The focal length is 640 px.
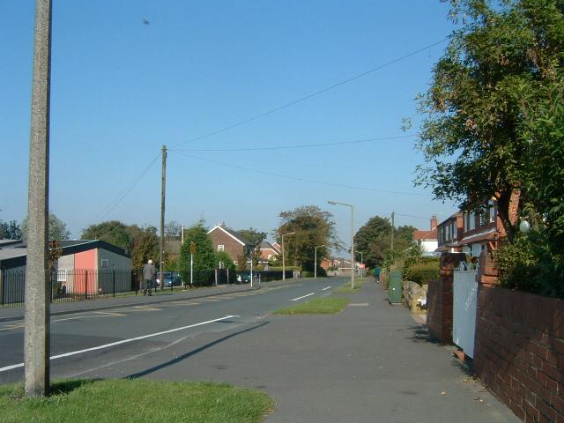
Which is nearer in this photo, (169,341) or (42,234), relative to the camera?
(42,234)

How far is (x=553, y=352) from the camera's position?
5.43 metres

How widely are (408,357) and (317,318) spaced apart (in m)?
8.66

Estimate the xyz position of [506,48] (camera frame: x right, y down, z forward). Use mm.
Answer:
(3367, -2454, 9672)

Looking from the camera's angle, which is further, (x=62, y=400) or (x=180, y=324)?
(x=180, y=324)

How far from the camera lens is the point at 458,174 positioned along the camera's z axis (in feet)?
34.8

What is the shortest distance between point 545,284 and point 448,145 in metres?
4.76

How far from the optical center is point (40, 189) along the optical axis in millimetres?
7020

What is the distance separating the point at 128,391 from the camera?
755cm

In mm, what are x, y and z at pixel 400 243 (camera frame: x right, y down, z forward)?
(14145, 3839, 76875)

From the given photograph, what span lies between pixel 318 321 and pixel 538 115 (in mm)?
12919

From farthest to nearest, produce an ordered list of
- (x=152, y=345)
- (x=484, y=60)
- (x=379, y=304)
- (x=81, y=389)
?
(x=379, y=304), (x=152, y=345), (x=484, y=60), (x=81, y=389)

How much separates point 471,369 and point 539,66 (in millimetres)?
4593

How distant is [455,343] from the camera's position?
11.6 m

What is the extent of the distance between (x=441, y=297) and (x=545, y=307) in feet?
25.2

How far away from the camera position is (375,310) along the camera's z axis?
23.5m

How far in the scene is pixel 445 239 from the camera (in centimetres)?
6838

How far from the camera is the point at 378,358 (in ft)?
36.8

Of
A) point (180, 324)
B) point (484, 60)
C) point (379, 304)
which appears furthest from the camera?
point (379, 304)

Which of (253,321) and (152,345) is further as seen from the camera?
(253,321)

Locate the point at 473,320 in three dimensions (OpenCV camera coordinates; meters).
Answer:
(2.87, 1.63, 9.63)

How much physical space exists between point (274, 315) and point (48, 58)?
15689mm

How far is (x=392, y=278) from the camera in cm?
2753
